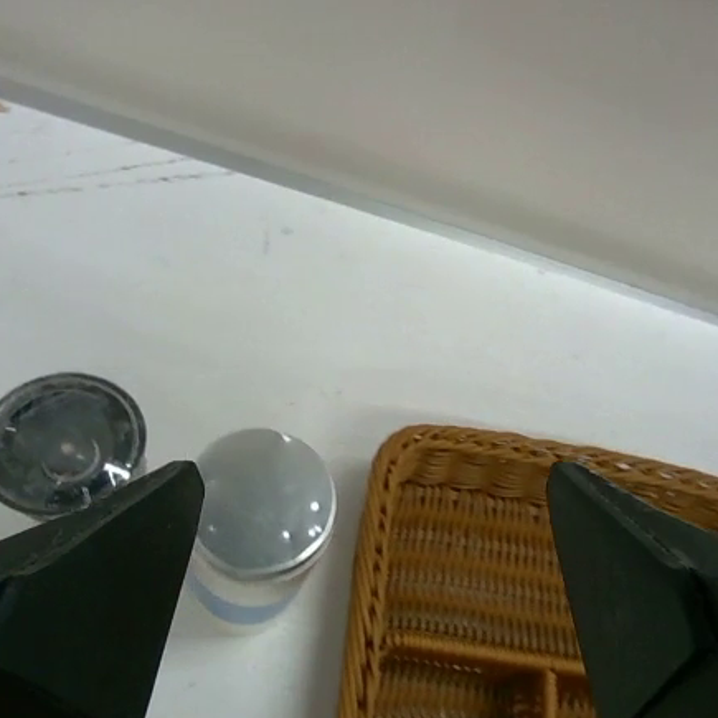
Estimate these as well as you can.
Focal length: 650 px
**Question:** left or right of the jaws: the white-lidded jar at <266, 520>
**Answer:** It's left for the white-lidded jar at <266, 520>.

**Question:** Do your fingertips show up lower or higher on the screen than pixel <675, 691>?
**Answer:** In the camera image, the fingertips appear higher than pixel <675, 691>.

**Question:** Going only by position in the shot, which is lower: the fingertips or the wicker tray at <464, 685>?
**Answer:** In the shot, the wicker tray at <464, 685> appears lower than the fingertips.

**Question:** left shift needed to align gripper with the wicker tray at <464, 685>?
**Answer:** No

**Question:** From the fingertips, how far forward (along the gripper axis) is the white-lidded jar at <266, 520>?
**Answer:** Still 3.7 cm.

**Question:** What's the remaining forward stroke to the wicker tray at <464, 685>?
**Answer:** Close to 2.7 cm.

